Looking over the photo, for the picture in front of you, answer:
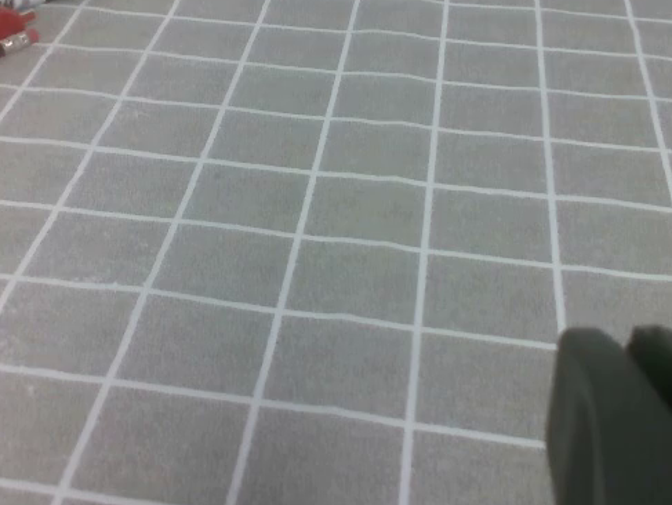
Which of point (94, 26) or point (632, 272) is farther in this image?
point (94, 26)

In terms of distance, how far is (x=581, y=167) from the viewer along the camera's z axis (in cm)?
34.9

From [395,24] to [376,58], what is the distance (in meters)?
0.035

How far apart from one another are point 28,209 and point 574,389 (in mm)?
271

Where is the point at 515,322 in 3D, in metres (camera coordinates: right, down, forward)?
(0.061, 0.024, 0.289)

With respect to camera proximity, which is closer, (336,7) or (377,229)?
(377,229)

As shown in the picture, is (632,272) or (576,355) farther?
(632,272)

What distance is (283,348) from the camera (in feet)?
0.917

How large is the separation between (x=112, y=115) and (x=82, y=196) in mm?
57

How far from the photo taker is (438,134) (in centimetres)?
36.6

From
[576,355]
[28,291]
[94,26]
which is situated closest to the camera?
[576,355]

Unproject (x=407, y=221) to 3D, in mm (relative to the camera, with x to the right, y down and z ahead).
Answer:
(28, -12, 325)

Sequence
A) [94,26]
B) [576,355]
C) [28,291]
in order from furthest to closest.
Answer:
[94,26] → [28,291] → [576,355]

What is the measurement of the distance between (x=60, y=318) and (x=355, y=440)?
0.369ft

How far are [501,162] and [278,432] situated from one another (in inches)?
6.29

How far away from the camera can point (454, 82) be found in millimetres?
396

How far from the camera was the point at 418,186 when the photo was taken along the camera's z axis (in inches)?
13.42

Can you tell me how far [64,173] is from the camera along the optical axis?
13.60 inches

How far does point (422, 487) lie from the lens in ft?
0.799

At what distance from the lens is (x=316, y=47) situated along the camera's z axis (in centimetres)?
42.0

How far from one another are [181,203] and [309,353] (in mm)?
93

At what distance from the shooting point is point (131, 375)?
27.1 centimetres

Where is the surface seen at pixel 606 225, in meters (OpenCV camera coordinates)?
(0.103, -0.010, 0.324)
